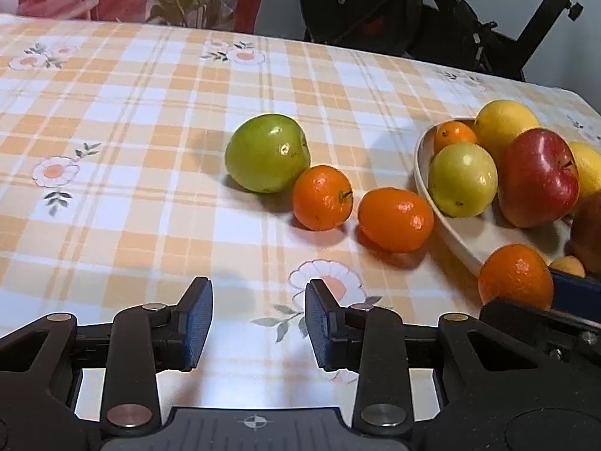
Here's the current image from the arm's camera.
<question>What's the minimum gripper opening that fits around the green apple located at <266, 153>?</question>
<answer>about 4.8 centimeters</answer>
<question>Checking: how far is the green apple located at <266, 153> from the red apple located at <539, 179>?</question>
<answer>about 16.7 centimeters</answer>
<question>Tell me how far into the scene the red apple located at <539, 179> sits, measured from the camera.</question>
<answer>about 22.1 centimeters</answer>
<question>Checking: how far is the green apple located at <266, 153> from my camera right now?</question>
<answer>about 23.3 centimeters</answer>
